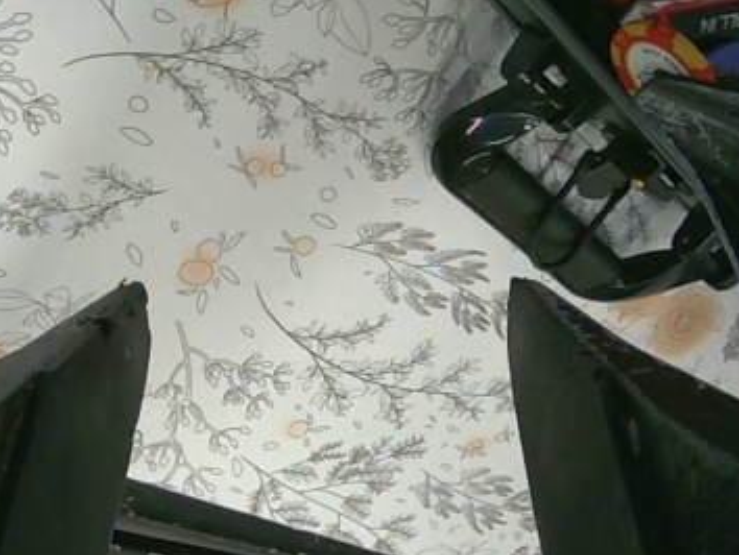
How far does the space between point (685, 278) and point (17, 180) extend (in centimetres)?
26.7

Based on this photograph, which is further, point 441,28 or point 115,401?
point 441,28

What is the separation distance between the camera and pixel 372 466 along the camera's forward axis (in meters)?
0.390

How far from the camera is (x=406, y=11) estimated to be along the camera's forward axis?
0.927ft

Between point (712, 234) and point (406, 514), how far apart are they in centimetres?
19.8

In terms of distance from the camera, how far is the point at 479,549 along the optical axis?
0.450 meters

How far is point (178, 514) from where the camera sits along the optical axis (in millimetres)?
364

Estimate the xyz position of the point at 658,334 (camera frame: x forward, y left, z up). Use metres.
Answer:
(0.418, -0.144, -0.028)

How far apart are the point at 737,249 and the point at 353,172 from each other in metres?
0.135

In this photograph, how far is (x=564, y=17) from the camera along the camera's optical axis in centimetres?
25.3

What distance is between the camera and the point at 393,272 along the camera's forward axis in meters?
0.338

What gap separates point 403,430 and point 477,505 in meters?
0.076

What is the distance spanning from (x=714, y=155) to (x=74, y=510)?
20.1 centimetres

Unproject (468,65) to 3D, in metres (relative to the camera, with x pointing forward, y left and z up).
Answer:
(0.302, -0.037, 0.079)

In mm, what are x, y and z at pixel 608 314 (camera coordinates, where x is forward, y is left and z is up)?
(398, -113, -17)

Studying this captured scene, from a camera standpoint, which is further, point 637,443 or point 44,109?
point 44,109

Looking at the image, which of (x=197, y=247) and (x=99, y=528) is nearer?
(x=99, y=528)

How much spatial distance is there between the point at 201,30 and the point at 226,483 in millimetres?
198

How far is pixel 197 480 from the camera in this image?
35.5cm

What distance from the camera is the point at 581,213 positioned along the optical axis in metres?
0.338

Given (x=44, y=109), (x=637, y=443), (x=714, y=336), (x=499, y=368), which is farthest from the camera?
(x=714, y=336)

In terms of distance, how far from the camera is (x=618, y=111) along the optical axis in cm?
28.1

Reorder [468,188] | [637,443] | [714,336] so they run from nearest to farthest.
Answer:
1. [637,443]
2. [468,188]
3. [714,336]
